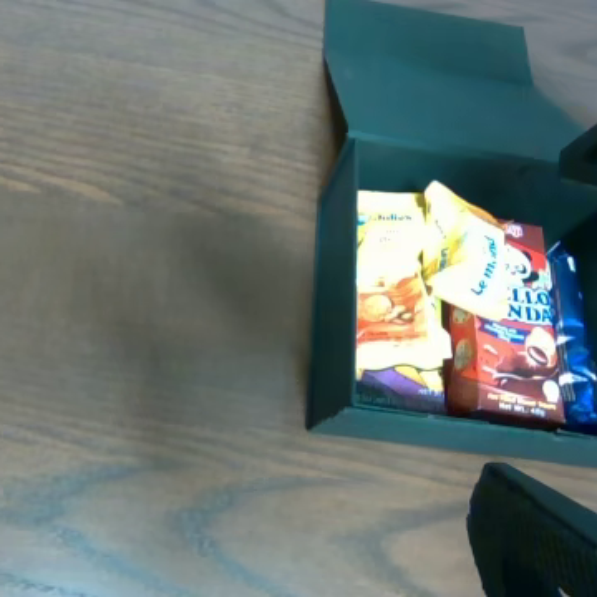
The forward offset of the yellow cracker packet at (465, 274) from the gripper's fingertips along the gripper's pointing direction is twenty-four centimetres.
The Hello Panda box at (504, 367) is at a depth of thirty-three centimetres.
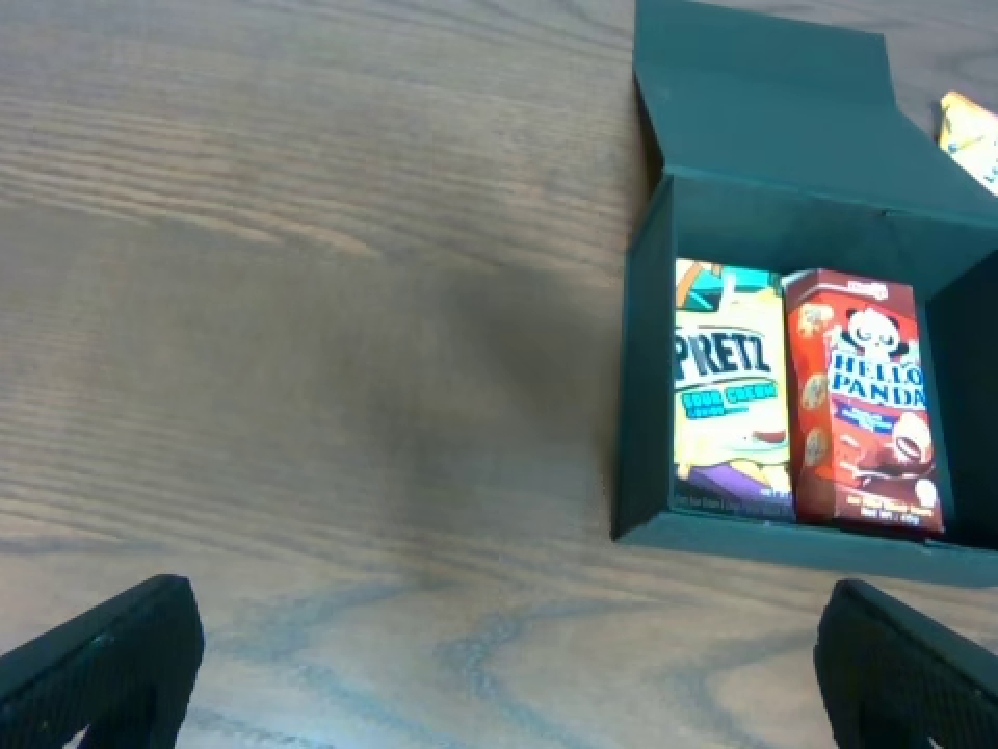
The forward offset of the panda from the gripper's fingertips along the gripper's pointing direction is twenty-six centimetres.
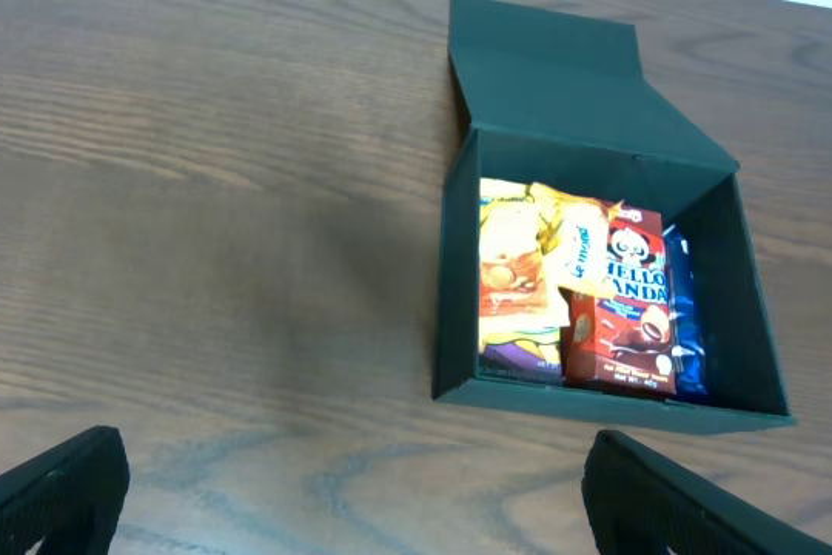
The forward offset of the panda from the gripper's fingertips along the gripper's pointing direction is twenty-seven centimetres.
